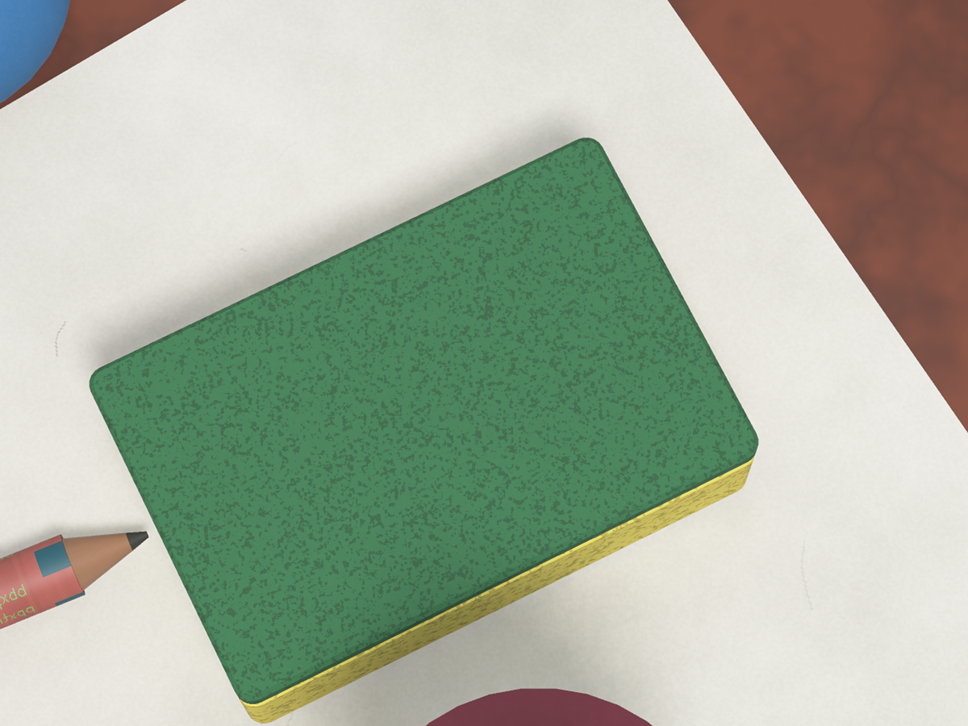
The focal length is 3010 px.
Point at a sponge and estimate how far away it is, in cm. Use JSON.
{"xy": [425, 428], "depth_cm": 58.7}
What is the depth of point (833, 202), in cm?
63.4
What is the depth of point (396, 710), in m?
0.607
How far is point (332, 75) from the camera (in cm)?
64.2
